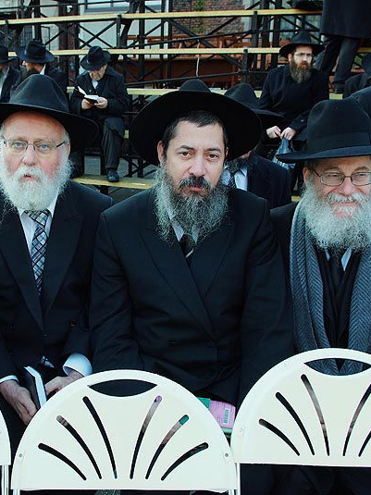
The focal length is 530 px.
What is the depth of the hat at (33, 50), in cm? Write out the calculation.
Opposite edges: (16, 52), (54, 57)
Physical size: about 35.6 cm
Apparent size = sqrt((54 - 16)^2 + (57 - 52)^2) = 38 px
Depth = focal length * physical size / apparent size = 530 * 35.6 / 38 = 496.5 cm
